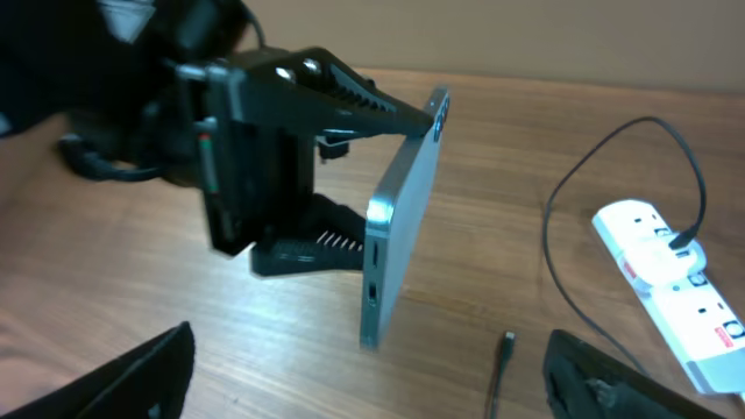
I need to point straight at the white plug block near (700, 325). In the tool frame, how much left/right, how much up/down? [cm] 32.6 cm to the right / 18.8 cm down
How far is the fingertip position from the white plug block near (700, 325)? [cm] 43.6 cm
